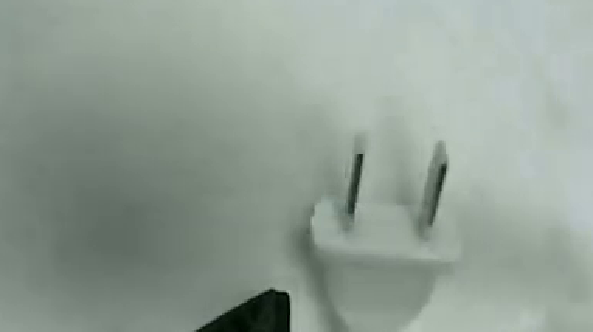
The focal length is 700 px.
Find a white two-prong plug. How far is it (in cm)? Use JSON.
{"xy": [385, 255], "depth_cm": 13.2}
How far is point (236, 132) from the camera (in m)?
0.127
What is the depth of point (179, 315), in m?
0.150
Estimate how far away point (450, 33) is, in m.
0.117
